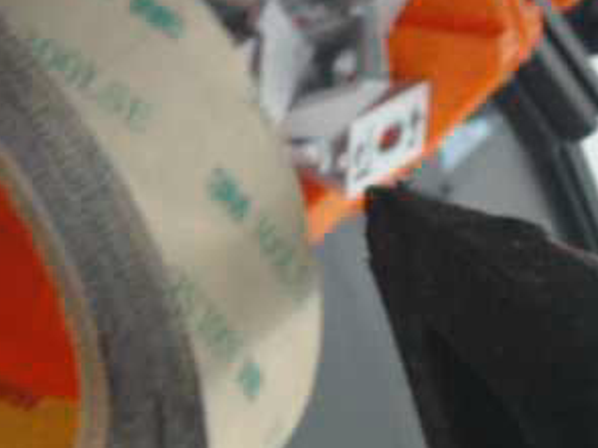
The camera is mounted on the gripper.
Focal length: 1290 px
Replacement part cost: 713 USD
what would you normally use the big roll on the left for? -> It's tape, normally used for sticking things together.
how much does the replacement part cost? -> 713 USD
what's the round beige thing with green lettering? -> It's a roll of 3M tape.
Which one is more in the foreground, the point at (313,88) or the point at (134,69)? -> the point at (134,69)
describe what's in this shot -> A blurry close-up shows a roll of tape with green print on the left, an orange bin holding pale and metallic-looking parts behind it, and a dark gripper finger on the right over a grey surface.
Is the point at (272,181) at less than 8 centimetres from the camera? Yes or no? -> no
